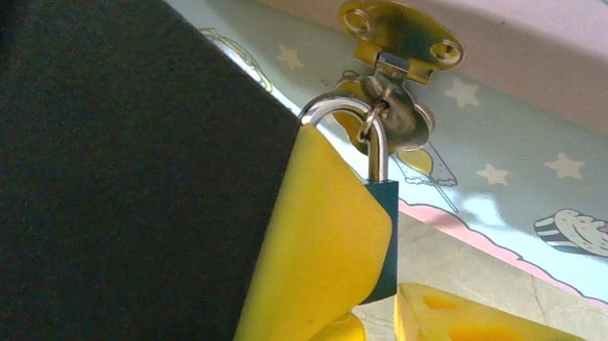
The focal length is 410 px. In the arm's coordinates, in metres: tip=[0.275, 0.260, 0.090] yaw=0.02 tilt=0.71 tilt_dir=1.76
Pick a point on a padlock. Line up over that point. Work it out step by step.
Padlock: pixel (390, 262)
Spot straight below the gripper: (334, 305)
Error right in the image ≈ 0.013 m
Error up in the image ≈ 0.010 m
Image right, in the arm's axes = (cos(yaw), sin(yaw)) = (cos(0.02), sin(0.02)) = (1.000, 0.020)
Image up, in the arm's axes = (-sin(yaw), cos(yaw)) = (-0.020, 1.000)
Move = error right * image right + error up * image up = 0.013 * (1.000, 0.020) + 0.010 * (-0.020, 1.000) = (0.013, 0.010) m
Goal = tip + move = (0.275, 0.260) + (0.013, 0.010) = (0.288, 0.270) m
Distance to move = sqrt(0.013^2 + 0.010^2) = 0.016 m
Lined up already (within 0.02 m)? 0.016 < 0.02, so yes
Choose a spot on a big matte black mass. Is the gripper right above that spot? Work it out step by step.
Big matte black mass: pixel (115, 191)
Spot straight below the gripper: (334, 305)
Error right in the image ≈ -0.015 m
Error up in the image ≈ 0.018 m
Image right, in the arm's axes = (cos(yaw), sin(yaw)) = (cos(0.02), sin(0.02)) = (1.000, 0.020)
Image up, in the arm's axes = (-sin(yaw), cos(yaw)) = (-0.020, 1.000)
Move = error right * image right + error up * image up = -0.015 * (1.000, 0.020) + 0.018 * (-0.020, 1.000) = (-0.015, 0.018) m
Goal = tip + move = (0.275, 0.260) + (-0.015, 0.018) = (0.260, 0.278) m
Distance to move = sqrt((-0.015)^2 + 0.018^2) = 0.023 m
Lined up (within 0.02 m)? 0.023 >= 0.02, so no
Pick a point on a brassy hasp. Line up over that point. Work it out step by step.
Brassy hasp: pixel (401, 37)
Spot straight below the gripper: (334, 305)
Error right in the image ≈ 0.017 m
Error up in the image ≈ 0.050 m
Image right, in the arm's axes = (cos(yaw), sin(yaw)) = (cos(0.02), sin(0.02)) = (1.000, 0.020)
Image up, in the arm's axes = (-sin(yaw), cos(yaw)) = (-0.020, 1.000)
Move = error right * image right + error up * image up = 0.017 * (1.000, 0.020) + 0.050 * (-0.020, 1.000) = (0.016, 0.050) m
Goal = tip + move = (0.275, 0.260) + (0.016, 0.050) = (0.291, 0.310) m
Distance to move = sqrt(0.016^2 + 0.050^2) = 0.052 m
Lined up already (within 0.02 m)? 0.052 >= 0.02, so no
